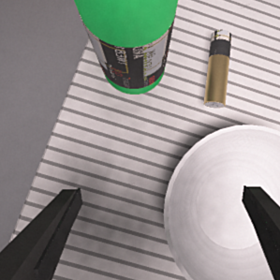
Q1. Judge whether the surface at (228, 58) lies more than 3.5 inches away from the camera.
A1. Yes

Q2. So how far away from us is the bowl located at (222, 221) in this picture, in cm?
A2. 19.8 centimetres

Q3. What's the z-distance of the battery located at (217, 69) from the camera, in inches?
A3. 7.9 inches

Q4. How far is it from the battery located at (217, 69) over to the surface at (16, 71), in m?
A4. 1.186 metres

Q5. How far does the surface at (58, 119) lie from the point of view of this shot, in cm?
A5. 21.7 centimetres

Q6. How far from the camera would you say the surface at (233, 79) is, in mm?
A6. 218 millimetres

